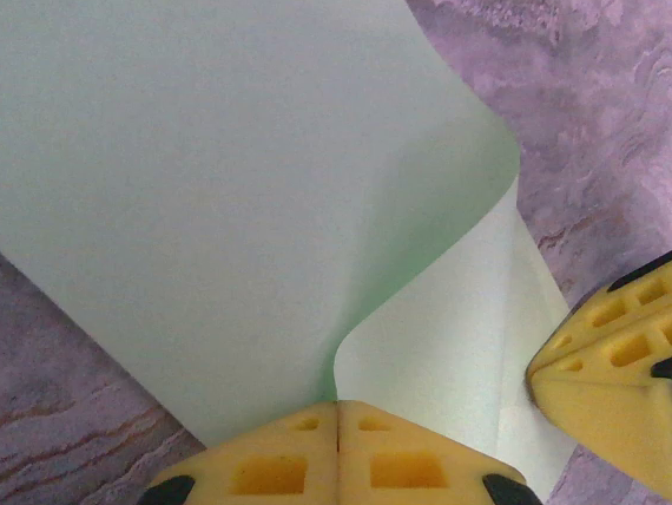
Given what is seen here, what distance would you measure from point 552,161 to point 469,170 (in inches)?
1.52

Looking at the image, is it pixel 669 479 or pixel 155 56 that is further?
pixel 669 479

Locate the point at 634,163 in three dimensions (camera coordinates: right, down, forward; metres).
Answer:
(0.107, -0.032, 0.165)

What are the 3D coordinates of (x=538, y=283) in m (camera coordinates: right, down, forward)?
(0.059, 0.009, 0.136)

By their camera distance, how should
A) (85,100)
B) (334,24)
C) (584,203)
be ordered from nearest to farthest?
1. (85,100)
2. (334,24)
3. (584,203)

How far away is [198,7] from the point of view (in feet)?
0.273

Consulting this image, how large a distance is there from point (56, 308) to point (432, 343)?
0.077 metres

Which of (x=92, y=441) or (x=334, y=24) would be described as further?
(x=334, y=24)

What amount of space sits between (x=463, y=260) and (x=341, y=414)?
5.2 cm

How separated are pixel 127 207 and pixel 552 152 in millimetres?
120

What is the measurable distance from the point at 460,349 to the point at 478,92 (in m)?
0.067

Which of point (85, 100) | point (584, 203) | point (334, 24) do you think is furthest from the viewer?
point (584, 203)

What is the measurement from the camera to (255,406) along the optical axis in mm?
89

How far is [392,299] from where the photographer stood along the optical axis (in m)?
0.105

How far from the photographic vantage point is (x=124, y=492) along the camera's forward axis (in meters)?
0.078

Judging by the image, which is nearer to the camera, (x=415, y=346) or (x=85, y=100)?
(x=85, y=100)

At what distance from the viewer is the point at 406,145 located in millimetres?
107

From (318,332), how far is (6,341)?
0.054 metres

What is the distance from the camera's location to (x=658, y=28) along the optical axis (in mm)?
173

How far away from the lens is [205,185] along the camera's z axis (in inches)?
3.30

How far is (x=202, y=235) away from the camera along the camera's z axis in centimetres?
8.4

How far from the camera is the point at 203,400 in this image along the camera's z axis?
8.4cm

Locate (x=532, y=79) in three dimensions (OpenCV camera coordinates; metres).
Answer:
(0.057, -0.050, 0.134)
